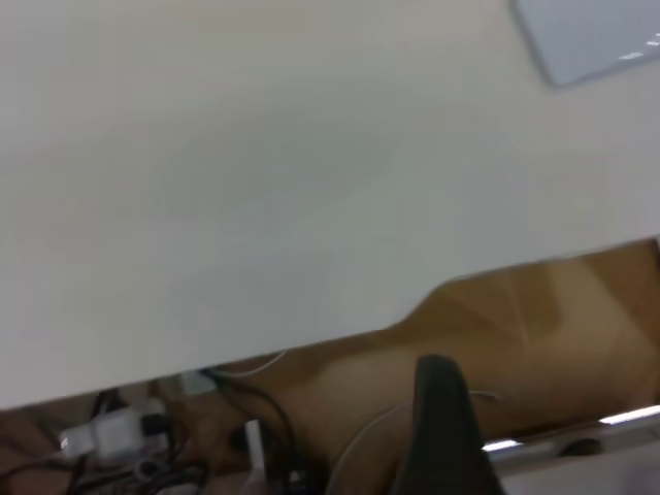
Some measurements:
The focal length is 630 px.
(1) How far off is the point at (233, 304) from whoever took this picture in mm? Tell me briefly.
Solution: Depth: 439 millimetres.
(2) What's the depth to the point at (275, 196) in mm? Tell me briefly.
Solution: Looks like 456 millimetres.
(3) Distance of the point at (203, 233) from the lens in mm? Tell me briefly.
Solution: Roughly 447 millimetres from the viewpoint.
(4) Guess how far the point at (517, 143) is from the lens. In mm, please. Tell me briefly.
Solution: Somewhere near 474 millimetres.
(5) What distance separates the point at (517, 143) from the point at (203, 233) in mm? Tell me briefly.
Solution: Around 240 millimetres.
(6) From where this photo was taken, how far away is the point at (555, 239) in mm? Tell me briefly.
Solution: Somewhere near 463 millimetres.
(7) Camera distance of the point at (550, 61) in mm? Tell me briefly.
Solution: Depth: 487 millimetres.
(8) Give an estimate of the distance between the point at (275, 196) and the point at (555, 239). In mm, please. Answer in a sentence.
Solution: That's roughly 206 millimetres.
